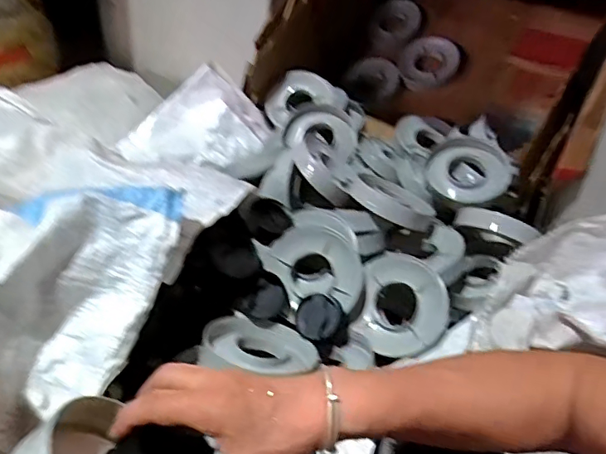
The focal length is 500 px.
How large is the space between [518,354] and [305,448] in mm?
182

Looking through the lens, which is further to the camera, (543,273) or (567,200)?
(567,200)

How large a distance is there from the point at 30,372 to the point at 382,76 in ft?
3.823

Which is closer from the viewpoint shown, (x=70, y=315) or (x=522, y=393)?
(x=522, y=393)

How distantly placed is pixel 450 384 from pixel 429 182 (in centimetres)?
72.2

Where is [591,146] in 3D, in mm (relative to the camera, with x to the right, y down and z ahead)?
(492, -138, 853)

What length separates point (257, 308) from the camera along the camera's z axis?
803 mm

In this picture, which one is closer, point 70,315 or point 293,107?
point 70,315

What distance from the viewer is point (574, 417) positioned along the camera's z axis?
0.344m

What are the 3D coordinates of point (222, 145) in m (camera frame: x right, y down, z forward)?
(-0.205, -0.208, 1.292)

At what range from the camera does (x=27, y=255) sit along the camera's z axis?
0.558 meters

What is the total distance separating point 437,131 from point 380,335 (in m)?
0.669

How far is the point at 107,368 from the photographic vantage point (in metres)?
0.584

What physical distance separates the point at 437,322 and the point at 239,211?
1.255 ft

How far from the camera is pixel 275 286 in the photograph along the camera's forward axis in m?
0.800

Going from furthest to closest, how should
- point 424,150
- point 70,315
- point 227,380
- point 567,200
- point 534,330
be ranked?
1. point 424,150
2. point 567,200
3. point 534,330
4. point 70,315
5. point 227,380

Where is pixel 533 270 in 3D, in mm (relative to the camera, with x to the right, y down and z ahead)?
(358, 68, 778)

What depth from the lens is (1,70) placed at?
1.698 metres

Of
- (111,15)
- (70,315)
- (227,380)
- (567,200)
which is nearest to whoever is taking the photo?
(227,380)

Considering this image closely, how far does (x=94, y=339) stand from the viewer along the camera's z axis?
597 millimetres

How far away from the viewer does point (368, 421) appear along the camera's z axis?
0.330 meters

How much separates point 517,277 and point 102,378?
0.588 meters

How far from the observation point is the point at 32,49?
1.847 metres
